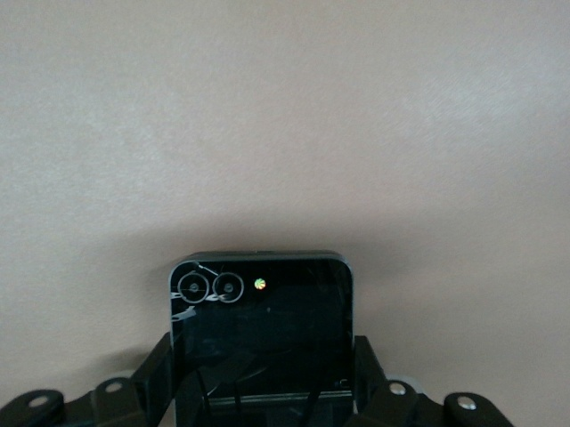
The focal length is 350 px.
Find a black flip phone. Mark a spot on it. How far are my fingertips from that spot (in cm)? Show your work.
Where the fingertips would meet: pixel (266, 347), depth: about 16.4 cm
Black flip phone: pixel (264, 338), depth: about 13.6 cm
Forward = object depth - fingertip depth = 13.6 - 16.4 = -2.8 cm
Right of the fingertips: about 0.1 cm
Down from the fingertips: about -1.4 cm
Total distance = sqrt(forward^2 + right^2 + down^2) = sqrt((-2.8)^2 + 0.1^2 + (-1.4)^2) = 3.1 cm
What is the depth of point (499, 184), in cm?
18.1
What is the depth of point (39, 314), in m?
0.138
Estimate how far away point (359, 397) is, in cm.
13.1
